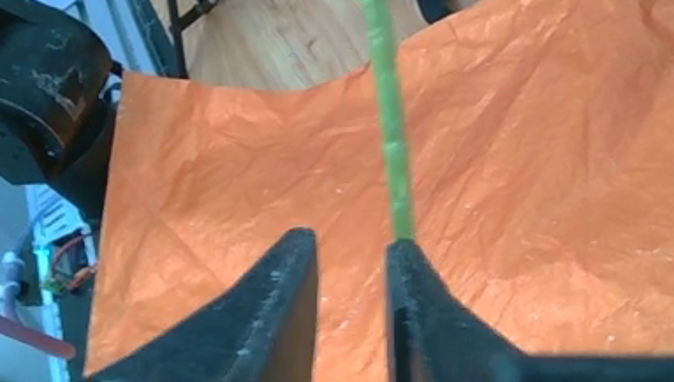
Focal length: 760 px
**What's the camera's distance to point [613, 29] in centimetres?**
37.7

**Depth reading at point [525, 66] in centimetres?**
39.6

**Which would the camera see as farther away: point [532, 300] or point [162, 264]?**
point [162, 264]

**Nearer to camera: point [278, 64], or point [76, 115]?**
point [76, 115]

